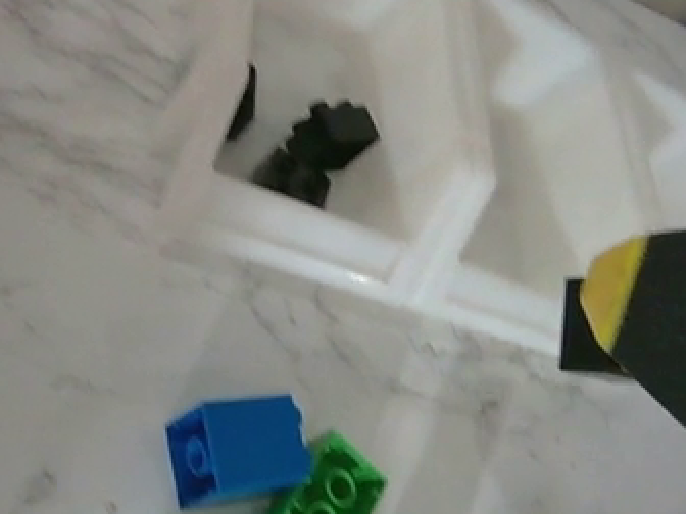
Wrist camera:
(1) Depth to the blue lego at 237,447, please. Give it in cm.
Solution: 27.5
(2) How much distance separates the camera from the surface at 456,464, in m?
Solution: 0.375
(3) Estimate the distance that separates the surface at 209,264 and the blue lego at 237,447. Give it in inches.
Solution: 3.6
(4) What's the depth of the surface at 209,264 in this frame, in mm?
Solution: 340
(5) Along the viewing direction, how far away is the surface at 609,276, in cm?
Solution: 23.9
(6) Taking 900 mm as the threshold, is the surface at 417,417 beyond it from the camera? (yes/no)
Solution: No
